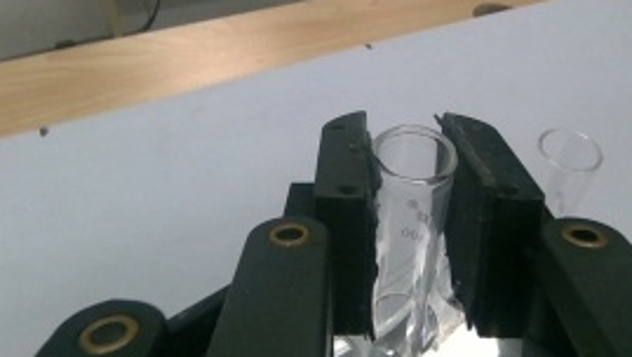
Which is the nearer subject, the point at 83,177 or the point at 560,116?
the point at 83,177

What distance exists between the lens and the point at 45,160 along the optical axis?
26.2cm

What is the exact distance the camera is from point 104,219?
239 millimetres

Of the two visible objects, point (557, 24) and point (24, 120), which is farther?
point (557, 24)

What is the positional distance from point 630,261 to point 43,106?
0.332m

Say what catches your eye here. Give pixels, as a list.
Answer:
- clear test tube [414, 186]

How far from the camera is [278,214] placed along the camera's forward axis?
24.4cm

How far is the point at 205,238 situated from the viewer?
0.233m

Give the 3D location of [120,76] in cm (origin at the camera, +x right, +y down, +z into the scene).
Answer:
(-12.8, -6.8, 34.2)

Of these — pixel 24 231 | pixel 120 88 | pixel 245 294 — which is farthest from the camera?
pixel 120 88

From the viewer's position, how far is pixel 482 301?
81 millimetres

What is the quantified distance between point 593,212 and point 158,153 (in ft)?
0.739

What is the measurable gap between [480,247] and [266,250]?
0.033 meters

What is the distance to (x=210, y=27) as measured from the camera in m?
0.389

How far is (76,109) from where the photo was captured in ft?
1.044

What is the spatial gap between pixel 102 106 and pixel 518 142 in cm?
25.0

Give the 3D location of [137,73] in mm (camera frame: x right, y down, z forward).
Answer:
(-118, -70, 345)

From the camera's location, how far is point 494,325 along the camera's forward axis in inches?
3.28
